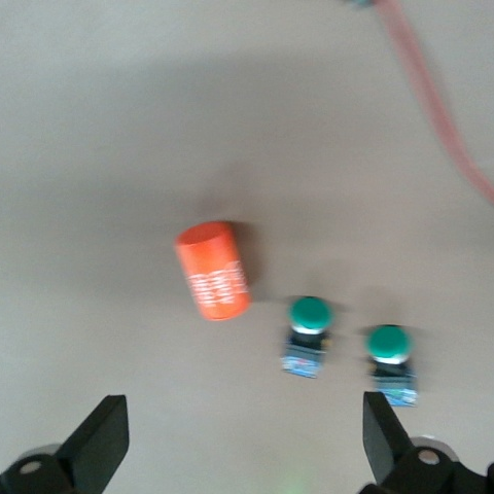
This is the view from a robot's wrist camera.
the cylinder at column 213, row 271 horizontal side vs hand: left
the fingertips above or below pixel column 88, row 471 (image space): above
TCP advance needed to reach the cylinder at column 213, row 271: 182 mm
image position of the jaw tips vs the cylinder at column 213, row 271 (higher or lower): lower
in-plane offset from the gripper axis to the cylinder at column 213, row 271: left 41 mm / up 29 mm
